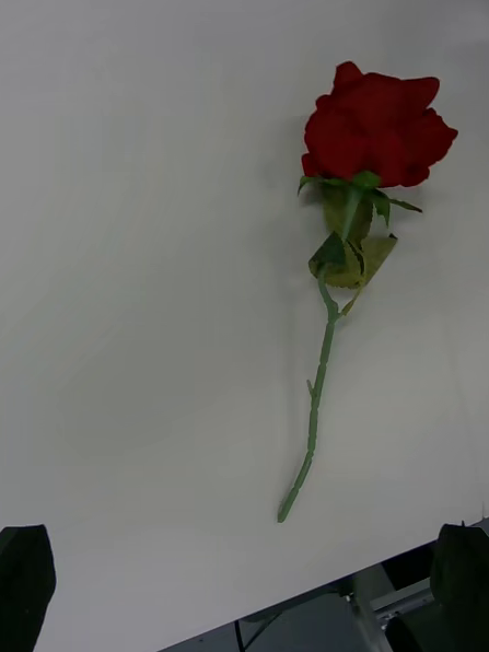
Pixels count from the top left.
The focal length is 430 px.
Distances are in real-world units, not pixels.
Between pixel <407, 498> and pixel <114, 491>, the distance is 228 millimetres.
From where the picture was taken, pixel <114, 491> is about 304 millimetres away.
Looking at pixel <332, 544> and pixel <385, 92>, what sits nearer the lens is pixel <385, 92>.
